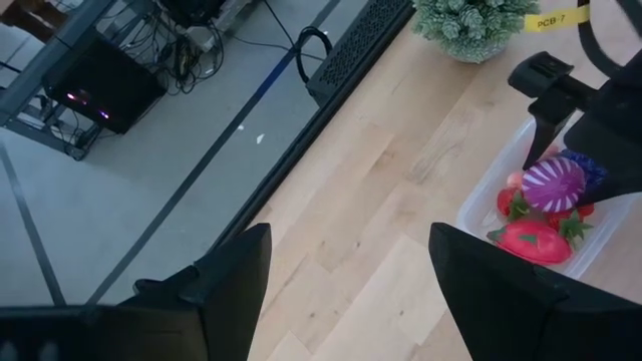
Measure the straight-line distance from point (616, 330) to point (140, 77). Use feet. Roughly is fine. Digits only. 8
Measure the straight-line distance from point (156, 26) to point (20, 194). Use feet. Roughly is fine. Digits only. 6
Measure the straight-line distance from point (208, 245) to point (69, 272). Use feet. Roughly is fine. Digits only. 3
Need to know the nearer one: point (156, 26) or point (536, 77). point (536, 77)
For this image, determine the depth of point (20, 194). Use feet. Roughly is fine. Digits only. 8
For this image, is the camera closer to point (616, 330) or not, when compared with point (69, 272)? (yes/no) yes
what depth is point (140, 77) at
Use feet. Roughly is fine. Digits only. 7
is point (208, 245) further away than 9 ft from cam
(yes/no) no
